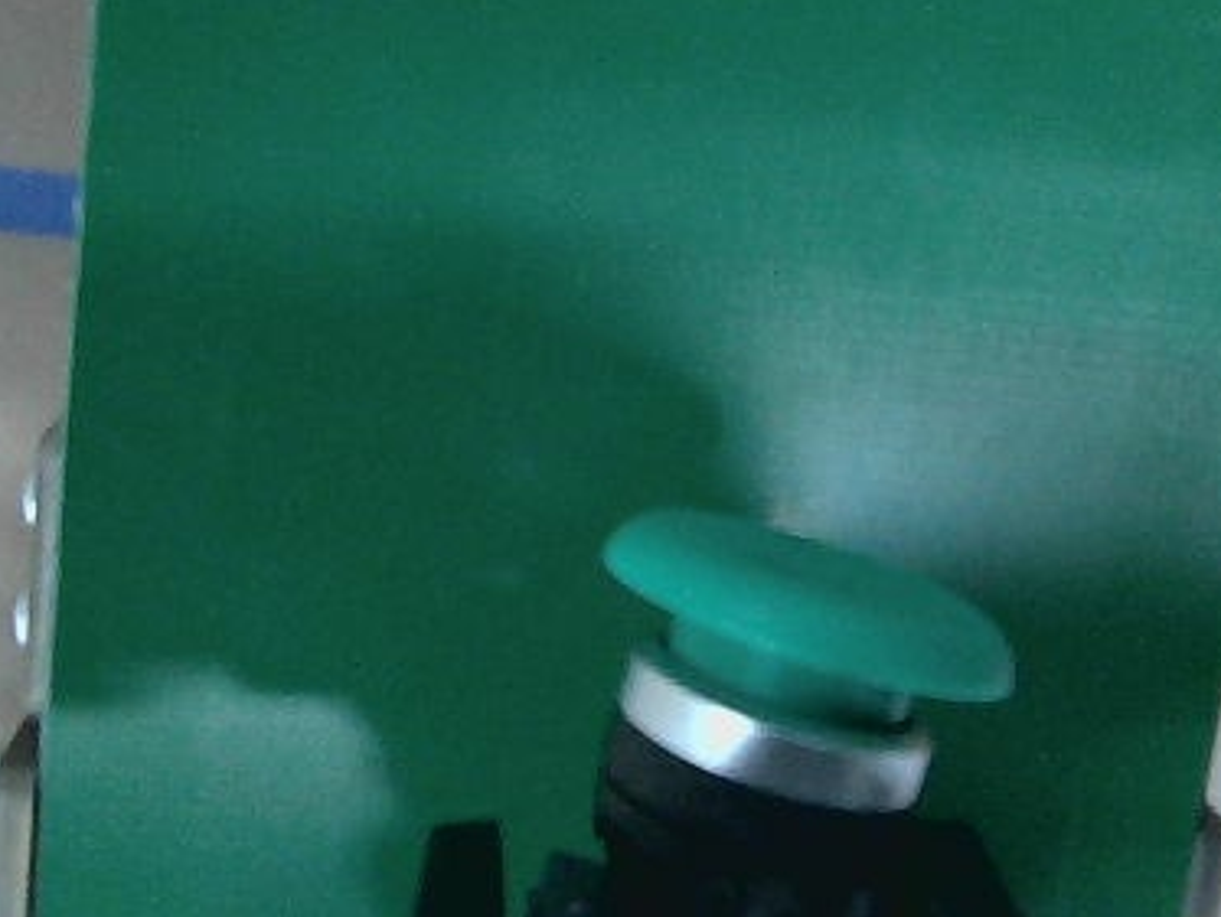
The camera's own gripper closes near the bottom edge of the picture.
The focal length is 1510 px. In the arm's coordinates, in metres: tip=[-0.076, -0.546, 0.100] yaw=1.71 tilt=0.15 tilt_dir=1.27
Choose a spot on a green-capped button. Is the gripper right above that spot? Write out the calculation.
Green-capped button: pixel (808, 621)
Spot straight below the gripper: (716, 897)
Gap right in the picture: about 0.008 m
Gap up in the picture: about 0.033 m
Picture right, in the arm's axes = (cos(yaw), sin(yaw)) = (cos(1.71), sin(1.71)) = (-0.139, 0.990)
Picture up, in the arm's axes = (-sin(yaw), cos(yaw)) = (-0.990, -0.139)
Move = gap right * picture right + gap up * picture up = 0.008 * (-0.139, 0.990) + 0.033 * (-0.990, -0.139) = (-0.034, 0.003) m
Goal = tip + move = (-0.076, -0.546) + (-0.034, 0.003) = (-0.110, -0.543) m
Length of the move = sqrt((-0.034)^2 + 0.003^2) = 0.034 m
Lined up (within 0.02 m)? 0.034 >= 0.02, so no
